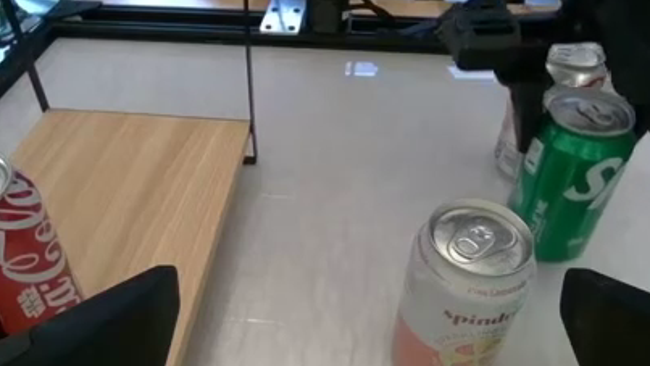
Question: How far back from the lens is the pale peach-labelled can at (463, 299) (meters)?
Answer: about 0.262 m

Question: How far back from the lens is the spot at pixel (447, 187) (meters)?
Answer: about 0.492 m

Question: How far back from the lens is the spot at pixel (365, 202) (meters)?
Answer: about 0.473 m

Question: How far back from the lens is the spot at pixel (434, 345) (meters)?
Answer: about 0.291 m

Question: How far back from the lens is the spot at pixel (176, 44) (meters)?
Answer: about 0.691 m

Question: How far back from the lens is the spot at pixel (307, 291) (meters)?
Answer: about 0.395 m

